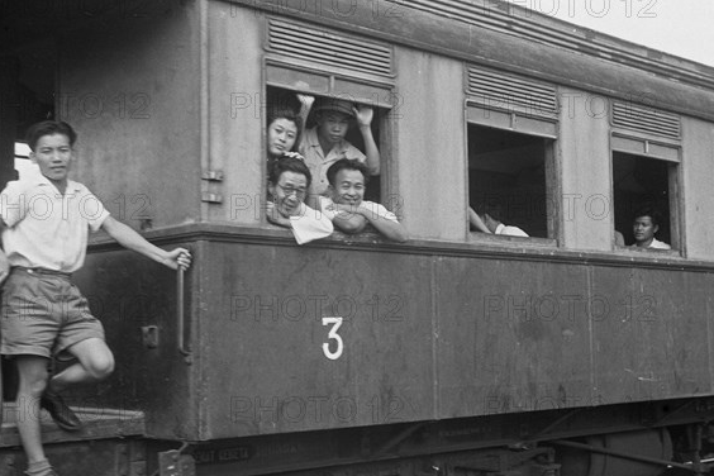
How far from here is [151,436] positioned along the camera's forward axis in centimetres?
485

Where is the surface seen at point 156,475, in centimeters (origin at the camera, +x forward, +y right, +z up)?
(490, -95, -113)

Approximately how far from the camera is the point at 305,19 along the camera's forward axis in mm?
5171

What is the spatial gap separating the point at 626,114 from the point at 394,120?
2.17 meters

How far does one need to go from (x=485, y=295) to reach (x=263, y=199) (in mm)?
1557

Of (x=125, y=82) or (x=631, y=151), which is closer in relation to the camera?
(x=125, y=82)

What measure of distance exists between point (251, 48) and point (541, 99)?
2152 millimetres

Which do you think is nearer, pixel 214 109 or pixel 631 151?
pixel 214 109

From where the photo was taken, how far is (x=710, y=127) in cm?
774

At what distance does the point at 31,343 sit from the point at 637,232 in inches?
177

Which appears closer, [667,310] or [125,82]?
[125,82]

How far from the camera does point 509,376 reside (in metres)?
5.98

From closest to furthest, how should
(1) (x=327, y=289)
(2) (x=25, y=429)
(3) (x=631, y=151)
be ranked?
1. (2) (x=25, y=429)
2. (1) (x=327, y=289)
3. (3) (x=631, y=151)

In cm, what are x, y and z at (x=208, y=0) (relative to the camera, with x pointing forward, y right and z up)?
(482, -69, 111)

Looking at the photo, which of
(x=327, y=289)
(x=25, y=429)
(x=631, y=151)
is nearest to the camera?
(x=25, y=429)

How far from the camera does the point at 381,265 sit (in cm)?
539

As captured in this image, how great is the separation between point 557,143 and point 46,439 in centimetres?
355

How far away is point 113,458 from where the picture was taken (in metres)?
4.82

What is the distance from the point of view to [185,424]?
467cm

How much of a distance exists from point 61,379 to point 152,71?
1.53 metres

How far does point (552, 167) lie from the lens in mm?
6427

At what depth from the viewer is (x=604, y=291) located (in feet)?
21.6

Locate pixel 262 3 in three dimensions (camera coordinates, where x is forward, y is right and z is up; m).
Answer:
(5.00, -0.46, 1.14)
